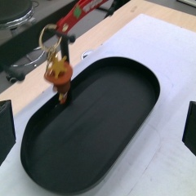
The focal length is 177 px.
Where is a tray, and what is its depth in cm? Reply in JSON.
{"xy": [91, 138], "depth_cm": 30.7}
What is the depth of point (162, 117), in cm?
33.1
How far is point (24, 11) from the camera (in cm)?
102.0
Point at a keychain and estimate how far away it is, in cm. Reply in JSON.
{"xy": [58, 73], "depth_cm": 24.0}
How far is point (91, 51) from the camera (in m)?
0.471
